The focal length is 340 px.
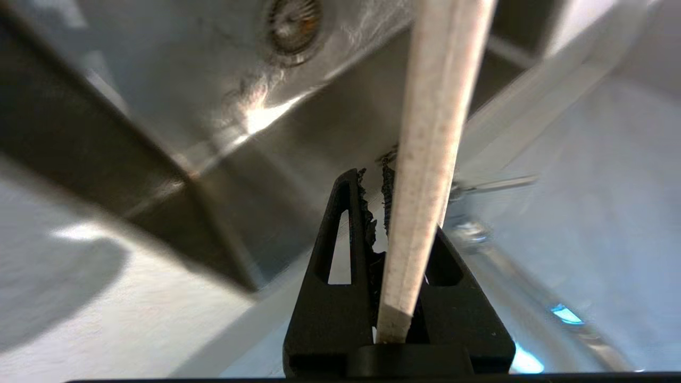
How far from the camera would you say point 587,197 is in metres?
0.48

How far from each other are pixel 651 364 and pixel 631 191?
0.22m

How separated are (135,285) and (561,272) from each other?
47.5cm

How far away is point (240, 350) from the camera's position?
0.44 metres

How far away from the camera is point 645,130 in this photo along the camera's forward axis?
20.22 inches

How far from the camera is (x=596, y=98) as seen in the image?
1.791 ft

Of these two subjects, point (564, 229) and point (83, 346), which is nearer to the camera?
point (83, 346)

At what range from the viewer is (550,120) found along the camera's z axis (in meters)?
0.53

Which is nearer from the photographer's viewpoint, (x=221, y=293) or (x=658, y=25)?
(x=221, y=293)

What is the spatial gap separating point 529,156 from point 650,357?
0.926 feet

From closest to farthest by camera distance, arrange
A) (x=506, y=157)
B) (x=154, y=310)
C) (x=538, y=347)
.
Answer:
(x=154, y=310) → (x=538, y=347) → (x=506, y=157)

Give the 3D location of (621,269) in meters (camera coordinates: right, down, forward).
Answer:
(0.357, 0.097, 0.430)

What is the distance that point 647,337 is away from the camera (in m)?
0.40

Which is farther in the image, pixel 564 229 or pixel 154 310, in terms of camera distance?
pixel 564 229

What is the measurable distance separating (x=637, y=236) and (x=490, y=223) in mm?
186

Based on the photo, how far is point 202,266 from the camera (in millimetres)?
305

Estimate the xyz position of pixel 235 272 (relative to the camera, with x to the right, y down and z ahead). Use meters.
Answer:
(-0.112, 0.084, 0.363)

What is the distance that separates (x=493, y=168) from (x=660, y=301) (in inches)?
9.90

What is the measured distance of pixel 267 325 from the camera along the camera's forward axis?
0.45 metres

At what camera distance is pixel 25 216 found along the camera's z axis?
0.561 ft

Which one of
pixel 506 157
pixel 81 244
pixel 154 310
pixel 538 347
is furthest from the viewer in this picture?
pixel 506 157

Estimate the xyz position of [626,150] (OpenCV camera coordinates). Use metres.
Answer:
(0.425, -0.064, 0.502)

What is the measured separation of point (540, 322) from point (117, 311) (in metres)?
0.45
